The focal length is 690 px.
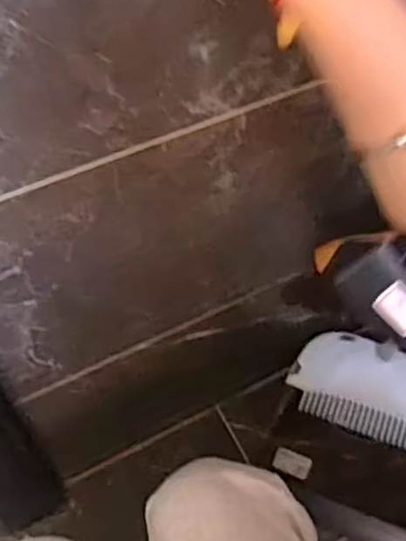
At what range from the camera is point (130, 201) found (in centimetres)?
56.5

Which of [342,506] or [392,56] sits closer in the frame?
[392,56]

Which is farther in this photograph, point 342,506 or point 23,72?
point 342,506

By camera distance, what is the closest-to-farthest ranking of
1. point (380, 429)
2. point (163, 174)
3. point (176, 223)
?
point (163, 174)
point (176, 223)
point (380, 429)

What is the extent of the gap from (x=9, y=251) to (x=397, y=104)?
350 mm

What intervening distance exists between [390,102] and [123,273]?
38.9cm

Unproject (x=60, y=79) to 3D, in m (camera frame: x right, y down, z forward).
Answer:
(-0.089, -0.120, 0.436)

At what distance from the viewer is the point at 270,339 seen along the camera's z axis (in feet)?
3.111

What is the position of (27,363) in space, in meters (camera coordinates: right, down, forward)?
(-0.169, 0.090, 0.688)

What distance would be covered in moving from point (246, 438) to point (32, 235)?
0.543 metres

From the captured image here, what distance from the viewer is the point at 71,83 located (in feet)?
1.451

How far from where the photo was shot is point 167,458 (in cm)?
99.2

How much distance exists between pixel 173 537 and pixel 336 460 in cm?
42.8

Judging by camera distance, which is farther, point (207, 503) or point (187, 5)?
point (207, 503)

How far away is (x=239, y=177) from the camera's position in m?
0.607

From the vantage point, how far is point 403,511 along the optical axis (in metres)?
0.906

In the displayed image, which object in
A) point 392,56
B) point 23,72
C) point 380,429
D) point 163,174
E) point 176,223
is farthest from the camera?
point 380,429

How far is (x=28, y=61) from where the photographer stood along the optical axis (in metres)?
0.416

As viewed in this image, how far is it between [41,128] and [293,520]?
1.254ft

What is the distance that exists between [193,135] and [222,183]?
0.239 feet

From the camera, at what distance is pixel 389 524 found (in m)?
0.918

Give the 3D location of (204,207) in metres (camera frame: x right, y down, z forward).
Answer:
(0.002, -0.057, 0.623)

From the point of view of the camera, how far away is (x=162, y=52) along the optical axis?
464mm
